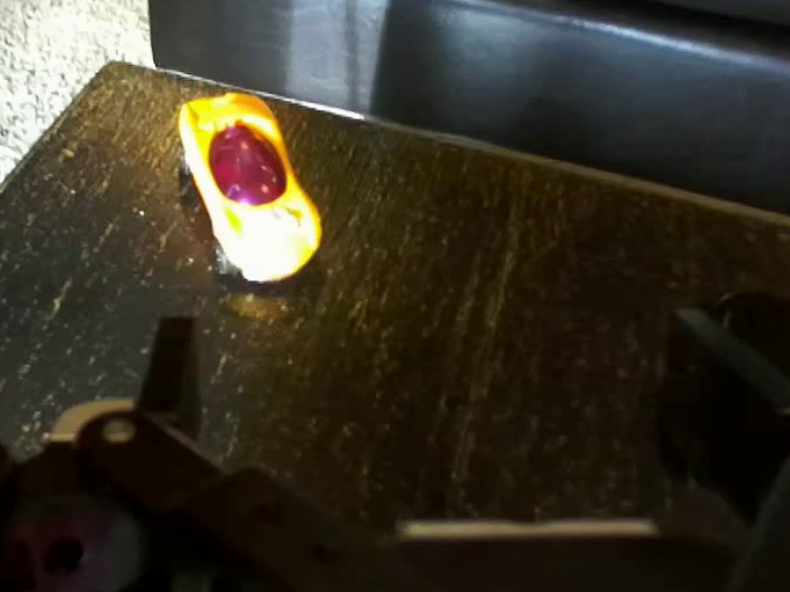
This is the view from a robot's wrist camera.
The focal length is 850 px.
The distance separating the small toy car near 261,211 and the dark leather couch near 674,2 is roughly 48cm.
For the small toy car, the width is 3cm.
